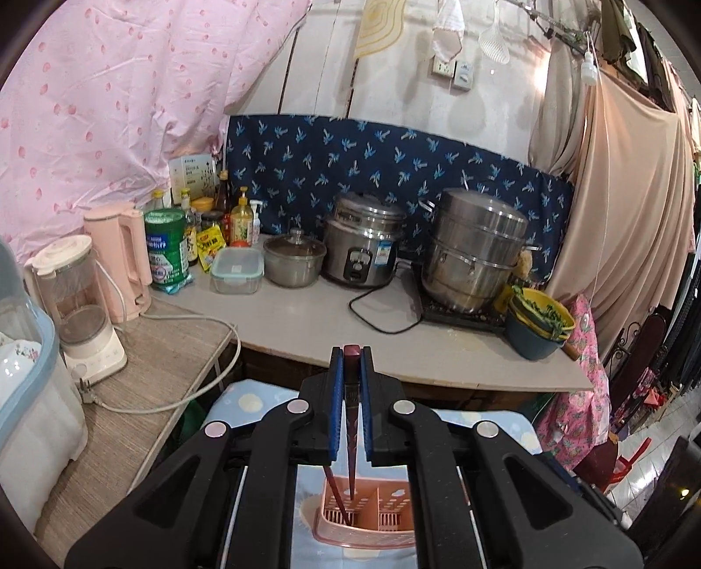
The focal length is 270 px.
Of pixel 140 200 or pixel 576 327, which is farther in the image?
pixel 576 327

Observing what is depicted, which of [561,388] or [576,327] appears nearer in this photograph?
[561,388]

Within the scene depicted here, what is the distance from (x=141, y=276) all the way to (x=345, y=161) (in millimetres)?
764

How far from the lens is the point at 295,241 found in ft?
2.478

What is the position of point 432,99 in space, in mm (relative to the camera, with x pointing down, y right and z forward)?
(-738, 322, 857)

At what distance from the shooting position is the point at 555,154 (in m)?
0.789

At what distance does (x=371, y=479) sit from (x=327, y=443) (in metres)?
0.237

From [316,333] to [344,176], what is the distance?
60.7 centimetres

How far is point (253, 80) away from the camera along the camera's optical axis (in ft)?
2.595

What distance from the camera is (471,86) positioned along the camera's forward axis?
791mm

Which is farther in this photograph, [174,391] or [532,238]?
[532,238]

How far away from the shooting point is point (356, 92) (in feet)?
2.865

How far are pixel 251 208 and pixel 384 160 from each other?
0.502m

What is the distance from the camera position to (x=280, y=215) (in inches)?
42.18

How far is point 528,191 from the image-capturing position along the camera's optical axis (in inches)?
34.07

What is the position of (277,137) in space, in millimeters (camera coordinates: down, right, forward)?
(-555, -280, 886)

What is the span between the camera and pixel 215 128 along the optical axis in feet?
2.566
